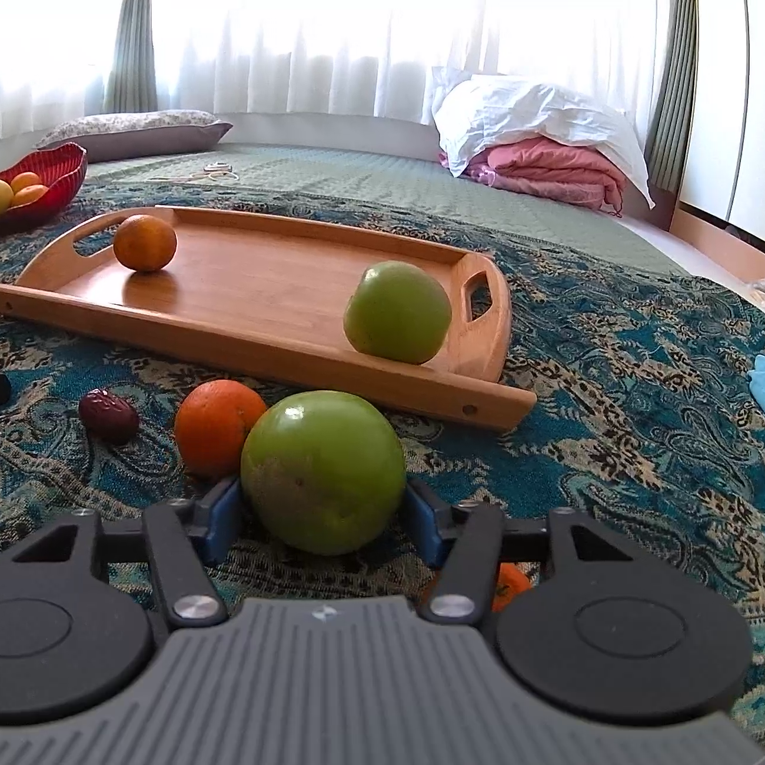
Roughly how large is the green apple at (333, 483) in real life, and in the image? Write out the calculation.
Actual span ~ 4.7 cm
Endpoints: (272, 406), (376, 537)
Span in pixels = sqrt((376 - 272)**2 + (537 - 406)**2) = 167 px
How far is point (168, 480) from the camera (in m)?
0.169
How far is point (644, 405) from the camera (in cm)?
24.2
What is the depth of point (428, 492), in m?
0.112
